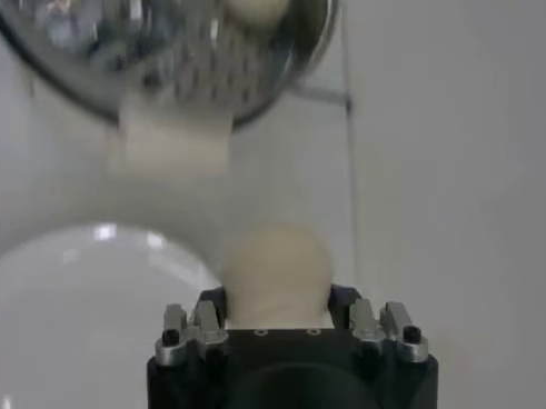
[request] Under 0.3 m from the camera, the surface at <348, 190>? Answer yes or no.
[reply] No
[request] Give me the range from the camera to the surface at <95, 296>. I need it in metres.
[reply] Approximately 0.399 m.
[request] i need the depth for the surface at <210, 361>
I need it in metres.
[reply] It's about 0.143 m away.
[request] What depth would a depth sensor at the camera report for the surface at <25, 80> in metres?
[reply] It's 0.403 m away.
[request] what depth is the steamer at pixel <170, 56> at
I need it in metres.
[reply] Approximately 0.328 m.
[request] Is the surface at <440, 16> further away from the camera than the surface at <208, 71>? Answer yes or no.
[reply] Yes
